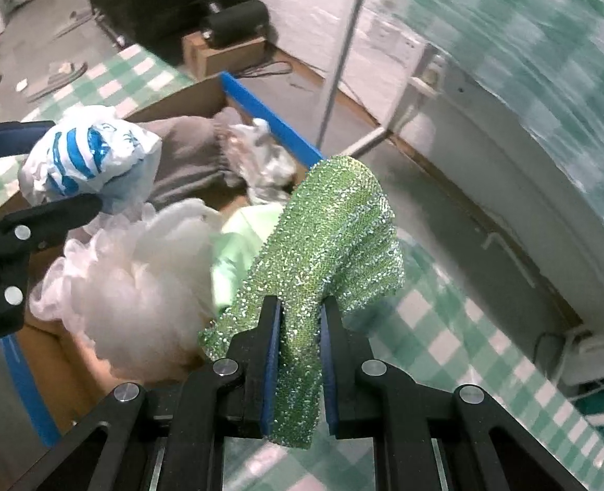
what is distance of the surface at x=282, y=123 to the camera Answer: 264 millimeters
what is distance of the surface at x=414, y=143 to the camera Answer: 880 millimeters
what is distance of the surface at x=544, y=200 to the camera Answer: 638 millimeters
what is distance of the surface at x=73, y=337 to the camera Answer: 259 millimeters
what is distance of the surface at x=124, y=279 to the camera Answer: 186 millimeters
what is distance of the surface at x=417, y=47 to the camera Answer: 651 millimeters
